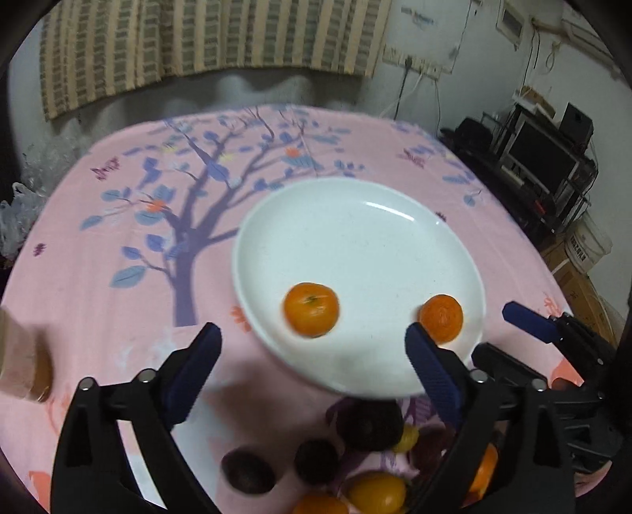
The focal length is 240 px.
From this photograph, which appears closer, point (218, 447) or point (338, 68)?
point (218, 447)

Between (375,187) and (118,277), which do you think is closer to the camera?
(118,277)

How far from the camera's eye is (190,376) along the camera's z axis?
0.252 ft

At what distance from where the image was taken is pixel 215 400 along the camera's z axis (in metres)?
0.149

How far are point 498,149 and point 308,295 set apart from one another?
159.3 centimetres

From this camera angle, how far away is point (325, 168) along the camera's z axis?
360 millimetres

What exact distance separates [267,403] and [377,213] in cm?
24.3

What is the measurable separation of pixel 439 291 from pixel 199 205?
0.975 ft

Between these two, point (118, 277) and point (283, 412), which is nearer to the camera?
point (283, 412)

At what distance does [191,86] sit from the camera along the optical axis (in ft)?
2.209

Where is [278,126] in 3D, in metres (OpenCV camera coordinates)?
(-0.069, -0.266, 0.428)

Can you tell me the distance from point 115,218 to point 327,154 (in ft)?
1.142

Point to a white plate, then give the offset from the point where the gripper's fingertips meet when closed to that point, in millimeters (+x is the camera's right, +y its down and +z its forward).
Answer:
(355,245), offset (47, -51, 132)

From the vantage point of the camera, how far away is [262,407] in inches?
5.99

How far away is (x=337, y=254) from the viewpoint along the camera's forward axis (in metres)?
0.250

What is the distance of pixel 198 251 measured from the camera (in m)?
0.230

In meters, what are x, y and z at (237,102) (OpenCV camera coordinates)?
(-0.301, -0.630, 0.791)

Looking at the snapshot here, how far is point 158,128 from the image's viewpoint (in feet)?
1.316
